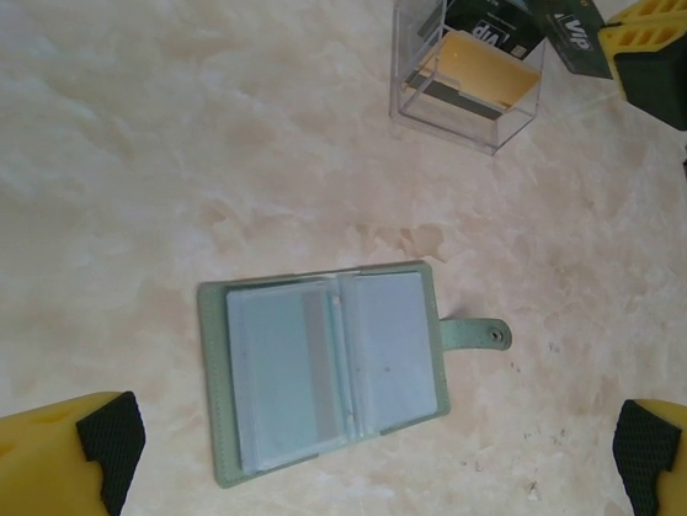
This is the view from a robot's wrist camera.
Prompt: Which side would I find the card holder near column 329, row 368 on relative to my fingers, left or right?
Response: Left.

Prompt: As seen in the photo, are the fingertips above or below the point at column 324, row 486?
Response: Above.

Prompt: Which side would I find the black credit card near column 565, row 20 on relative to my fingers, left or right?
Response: Right.

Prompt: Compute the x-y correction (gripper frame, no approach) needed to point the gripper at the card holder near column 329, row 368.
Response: Left by 2.9 cm; down by 11.9 cm.

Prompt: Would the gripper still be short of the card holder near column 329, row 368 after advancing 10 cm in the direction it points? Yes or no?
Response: Yes.

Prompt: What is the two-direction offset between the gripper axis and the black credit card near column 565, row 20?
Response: Right by 11.4 cm; up by 6.5 cm.

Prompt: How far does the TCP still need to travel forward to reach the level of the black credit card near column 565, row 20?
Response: 25.5 cm.

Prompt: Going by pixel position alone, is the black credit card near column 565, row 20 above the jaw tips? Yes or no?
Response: Yes.

